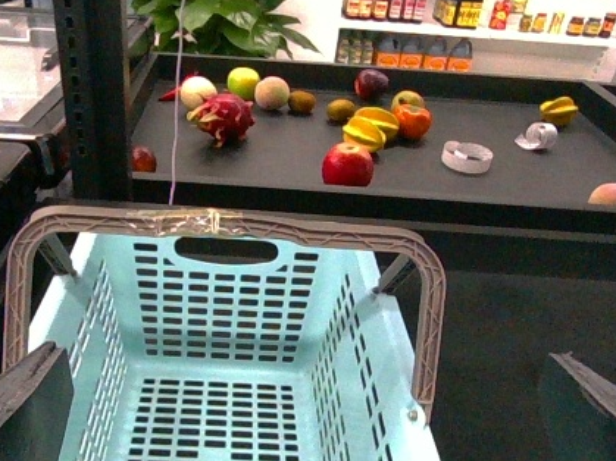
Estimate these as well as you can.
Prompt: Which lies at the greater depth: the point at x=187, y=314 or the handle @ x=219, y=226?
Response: point at x=187, y=314

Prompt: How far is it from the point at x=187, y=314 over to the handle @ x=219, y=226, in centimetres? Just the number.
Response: 31.3

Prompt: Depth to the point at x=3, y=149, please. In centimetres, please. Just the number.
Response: 78.4

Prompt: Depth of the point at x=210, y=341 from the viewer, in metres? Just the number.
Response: 0.676

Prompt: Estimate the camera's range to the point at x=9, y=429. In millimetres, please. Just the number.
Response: 74

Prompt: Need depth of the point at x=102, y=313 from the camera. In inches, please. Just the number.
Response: 22.4

